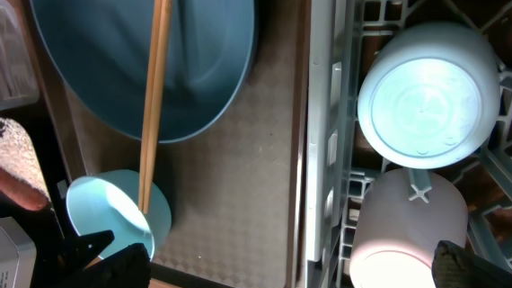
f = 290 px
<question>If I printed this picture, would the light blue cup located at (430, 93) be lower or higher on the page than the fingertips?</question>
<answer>higher</answer>
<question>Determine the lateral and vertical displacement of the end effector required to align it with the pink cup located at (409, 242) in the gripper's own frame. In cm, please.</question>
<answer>6.6 cm right / 3.4 cm down</answer>
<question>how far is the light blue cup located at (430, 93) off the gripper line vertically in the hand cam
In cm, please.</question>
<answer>4.6 cm up</answer>
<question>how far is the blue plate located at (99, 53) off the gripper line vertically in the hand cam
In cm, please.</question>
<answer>4.9 cm up</answer>
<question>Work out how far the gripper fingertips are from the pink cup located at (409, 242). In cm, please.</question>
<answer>9.1 cm</answer>
